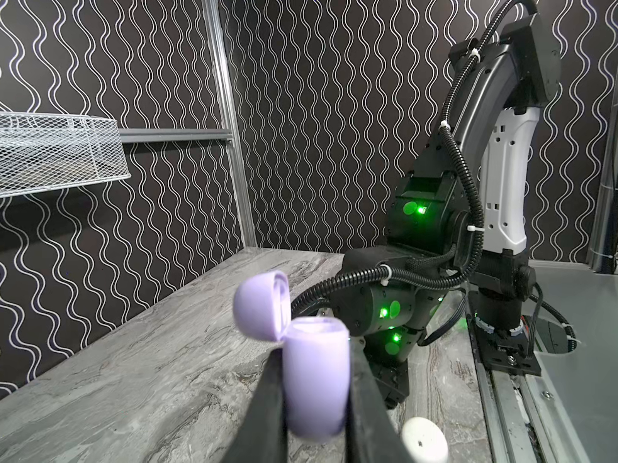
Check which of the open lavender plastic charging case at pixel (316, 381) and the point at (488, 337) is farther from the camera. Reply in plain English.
The point at (488, 337) is more distant.
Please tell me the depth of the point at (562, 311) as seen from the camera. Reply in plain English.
Around 18.4 inches.
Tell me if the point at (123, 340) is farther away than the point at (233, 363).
yep
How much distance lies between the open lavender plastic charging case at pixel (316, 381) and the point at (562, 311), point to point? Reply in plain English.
24.4 inches or so.
